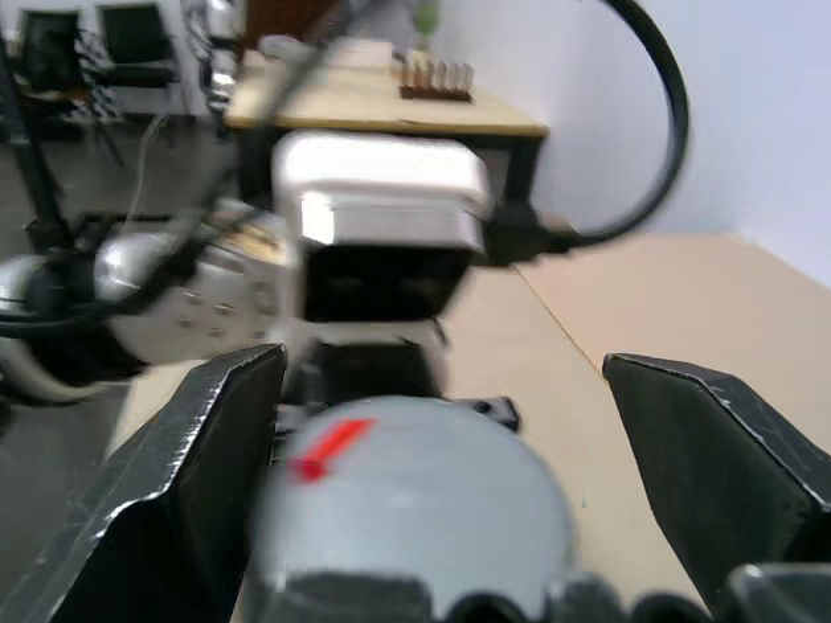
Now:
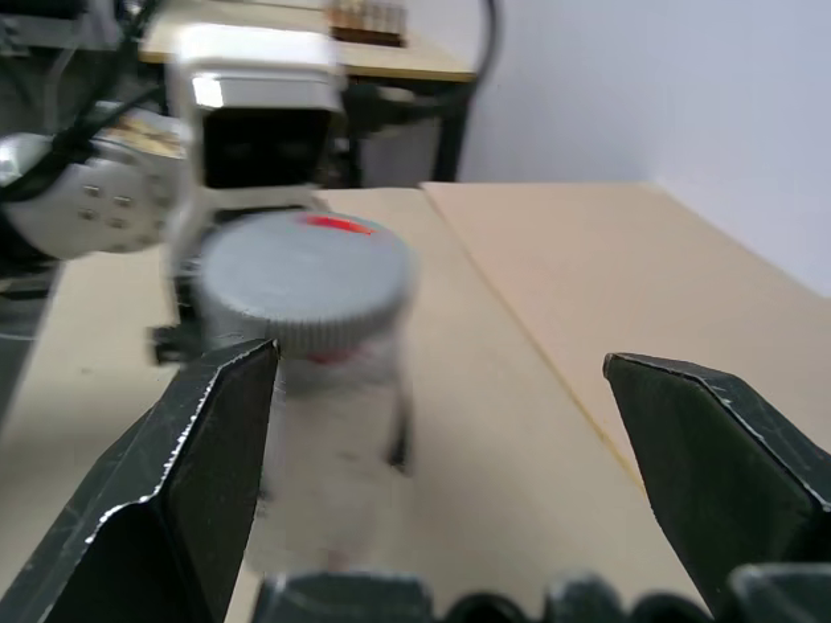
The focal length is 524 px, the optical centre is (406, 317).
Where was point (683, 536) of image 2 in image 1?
on the gripper
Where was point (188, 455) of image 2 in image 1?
on the gripper
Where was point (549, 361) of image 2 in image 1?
hidden
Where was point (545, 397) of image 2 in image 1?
hidden
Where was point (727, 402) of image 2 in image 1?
on the gripper
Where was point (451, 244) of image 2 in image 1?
[535, 309]
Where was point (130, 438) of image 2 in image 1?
on the gripper
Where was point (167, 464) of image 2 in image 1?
on the gripper
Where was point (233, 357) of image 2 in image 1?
on the gripper
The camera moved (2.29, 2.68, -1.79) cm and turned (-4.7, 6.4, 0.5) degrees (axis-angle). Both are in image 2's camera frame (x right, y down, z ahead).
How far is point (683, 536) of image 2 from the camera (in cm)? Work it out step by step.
Same point in image 1: it moves with the camera, so can't triangulate
Depth ≈ 7.8 cm
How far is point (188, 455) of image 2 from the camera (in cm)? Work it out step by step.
Same point in image 1: it moves with the camera, so can't triangulate
Depth ≈ 6.2 cm
